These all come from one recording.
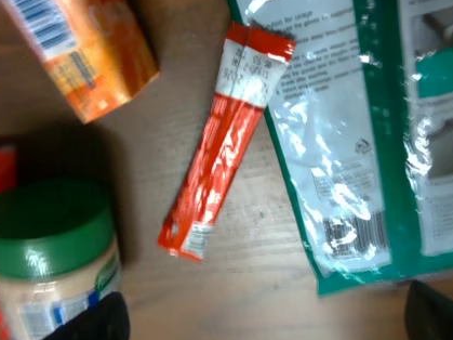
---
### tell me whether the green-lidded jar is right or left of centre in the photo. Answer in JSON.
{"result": "left"}

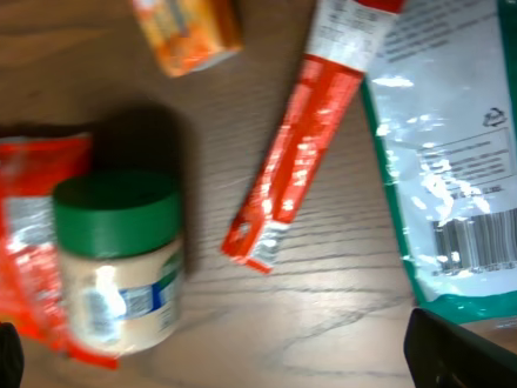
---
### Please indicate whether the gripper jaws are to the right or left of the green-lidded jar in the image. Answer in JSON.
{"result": "right"}

